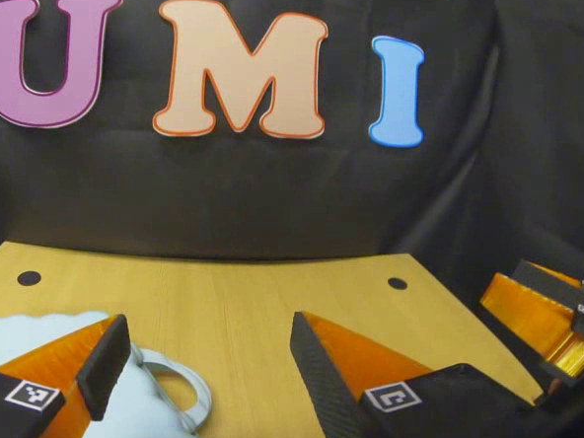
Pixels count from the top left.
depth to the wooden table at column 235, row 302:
57 cm
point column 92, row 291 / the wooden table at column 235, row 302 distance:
27 cm
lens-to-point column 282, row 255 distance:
71 cm
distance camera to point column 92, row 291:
48 cm
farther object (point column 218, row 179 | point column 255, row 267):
Point column 255, row 267
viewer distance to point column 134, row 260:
61 cm
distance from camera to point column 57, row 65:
36 cm
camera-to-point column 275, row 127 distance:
56 cm
